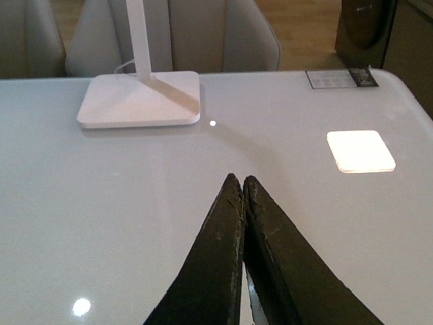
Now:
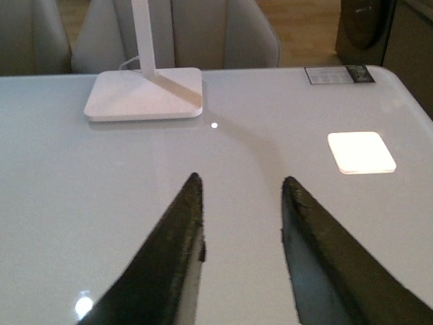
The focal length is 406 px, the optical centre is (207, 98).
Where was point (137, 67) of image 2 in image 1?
[133, 71]
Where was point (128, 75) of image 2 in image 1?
[123, 79]
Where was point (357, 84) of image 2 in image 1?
[360, 89]
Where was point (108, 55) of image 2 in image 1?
[103, 57]
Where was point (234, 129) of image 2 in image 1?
[232, 135]
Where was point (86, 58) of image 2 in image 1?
[81, 60]
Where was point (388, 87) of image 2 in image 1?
[392, 92]
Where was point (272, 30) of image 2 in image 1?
[272, 32]
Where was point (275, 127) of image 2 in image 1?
[276, 134]
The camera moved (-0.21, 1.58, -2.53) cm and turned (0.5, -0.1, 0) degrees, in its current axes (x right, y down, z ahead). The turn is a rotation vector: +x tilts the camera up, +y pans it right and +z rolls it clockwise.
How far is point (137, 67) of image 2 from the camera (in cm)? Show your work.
Same point in image 1: (133, 71)
Lens distortion: small
Corrected for the turn = (133, 71) rotated by (-0.5, 0.1, 0) degrees = (134, 75)
Disparity in y = 75 - 67 = 8 px, too small to triangulate
Depth ~ 91.4 cm
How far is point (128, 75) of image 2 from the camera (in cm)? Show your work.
Same point in image 1: (123, 79)
Lens distortion: small
Corrected for the turn = (123, 79) rotated by (-0.5, 0.1, 0) degrees = (124, 83)
Disparity in y = 83 - 75 = 8 px, too small to triangulate
Depth ~ 85.3 cm
